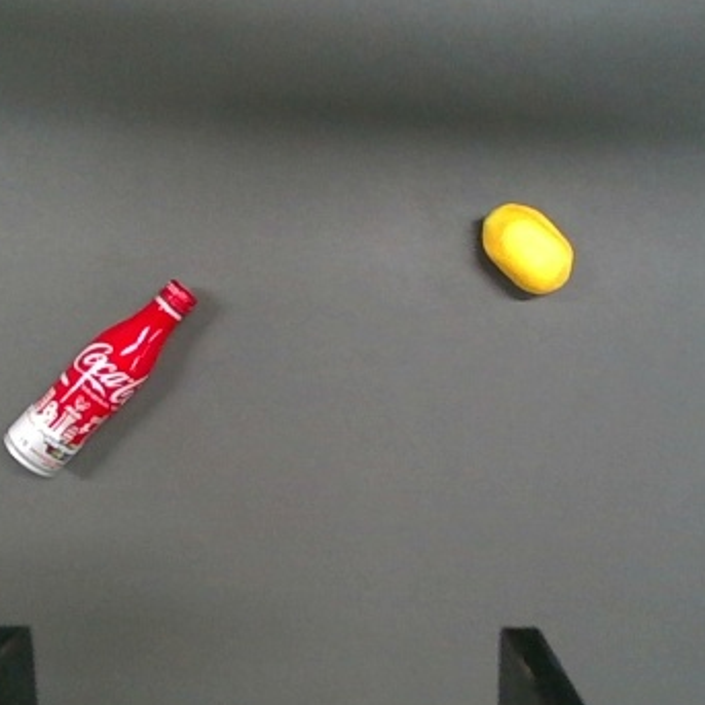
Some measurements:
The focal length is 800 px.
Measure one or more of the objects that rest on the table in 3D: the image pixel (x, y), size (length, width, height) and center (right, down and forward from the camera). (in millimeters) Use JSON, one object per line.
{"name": "yellow lemon", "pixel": [521, 241], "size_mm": [76, 51, 46], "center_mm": [138, -83, 647]}

